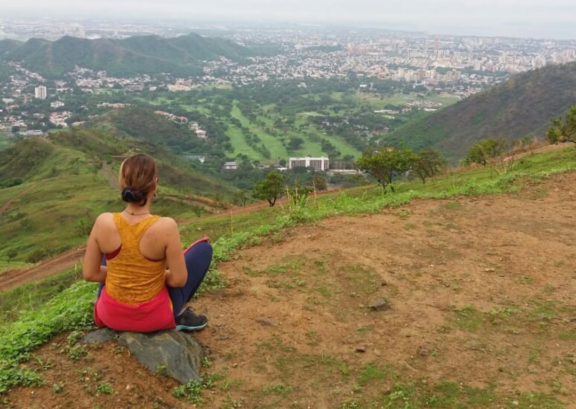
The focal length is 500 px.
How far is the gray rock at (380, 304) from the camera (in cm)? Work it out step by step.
Opposite edges: (368, 307), (388, 303)
Actual size: about 18.5 cm
Apparent size = sqrt((388 - 368)^2 + (307 - 303)^2) = 20 px
Depth = focal length * actual size / apparent size = 500 * 18.5 / 20 = 462.5 cm
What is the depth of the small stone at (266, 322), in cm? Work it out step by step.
Opposite edges: (255, 320), (277, 323)
Actual size: about 17.8 cm
Apparent size = sqrt((277 - 255)^2 + (323 - 320)^2) = 22 px
Depth = focal length * actual size / apparent size = 500 * 17.8 / 22 = 404.5 cm
